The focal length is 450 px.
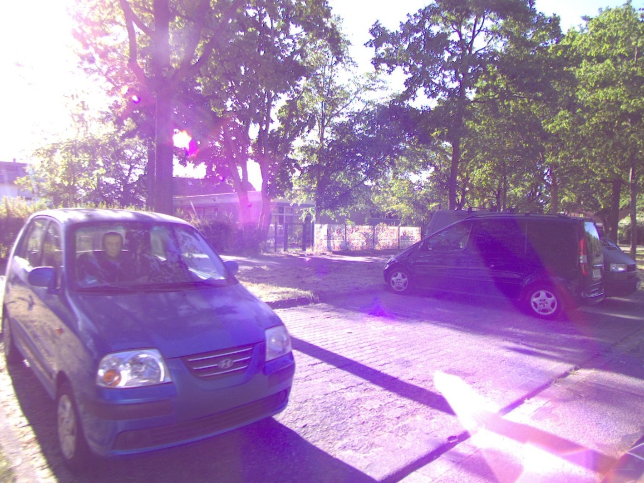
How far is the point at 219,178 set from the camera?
24118 mm

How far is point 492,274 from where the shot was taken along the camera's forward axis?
8924 mm

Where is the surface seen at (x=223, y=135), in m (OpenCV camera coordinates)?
(-4.96, -5.14, 22.21)

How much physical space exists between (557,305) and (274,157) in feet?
59.5

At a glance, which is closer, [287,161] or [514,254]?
[514,254]

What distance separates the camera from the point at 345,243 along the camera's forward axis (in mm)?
25347

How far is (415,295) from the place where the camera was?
9919 mm

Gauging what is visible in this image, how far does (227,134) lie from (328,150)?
217 inches

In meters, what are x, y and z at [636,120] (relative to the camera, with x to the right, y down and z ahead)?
(11.31, -4.23, 17.40)

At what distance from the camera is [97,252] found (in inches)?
189

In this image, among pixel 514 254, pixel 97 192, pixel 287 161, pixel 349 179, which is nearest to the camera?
pixel 514 254

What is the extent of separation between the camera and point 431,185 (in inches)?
1360

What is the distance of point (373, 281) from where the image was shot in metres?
10.3

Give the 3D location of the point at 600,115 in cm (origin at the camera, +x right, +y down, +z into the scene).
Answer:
(1086, -475, 1871)

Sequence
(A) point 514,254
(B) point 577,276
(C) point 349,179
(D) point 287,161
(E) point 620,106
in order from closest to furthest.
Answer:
(B) point 577,276, (A) point 514,254, (E) point 620,106, (D) point 287,161, (C) point 349,179

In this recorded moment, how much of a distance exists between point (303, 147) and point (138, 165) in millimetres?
16452

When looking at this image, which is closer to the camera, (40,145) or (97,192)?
(40,145)

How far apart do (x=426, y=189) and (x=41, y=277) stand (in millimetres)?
29350

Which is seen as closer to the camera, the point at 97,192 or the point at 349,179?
the point at 349,179

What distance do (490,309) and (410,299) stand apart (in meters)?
1.49

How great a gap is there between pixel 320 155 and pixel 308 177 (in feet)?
4.16

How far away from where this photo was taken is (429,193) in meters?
31.4

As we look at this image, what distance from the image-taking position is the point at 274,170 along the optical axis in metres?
23.3
